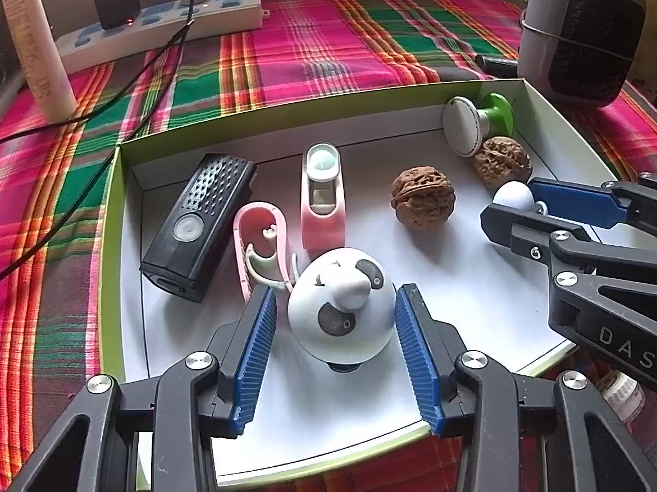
Measuring x from the photo's centre, increasing to the right, is the tube's horizontal error positive or negative?
1. positive
2. negative
2. negative

Where should a text box go to avoid covering the tube, left or right?
1. right
2. left
1. right

Scanning the photo from top to bottom, do you reach the tube after the round panda toy?
1. yes
2. no
2. no

Someone behind the camera has a finger on the black remote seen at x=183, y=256. Should I tell them to slide it left or right to reach the round panda toy?
1. right
2. left
1. right

If you numbered the black remote and the round panda toy from right to left, which would get number 1: the round panda toy or the black remote?
1. the black remote
2. the round panda toy
2. the round panda toy

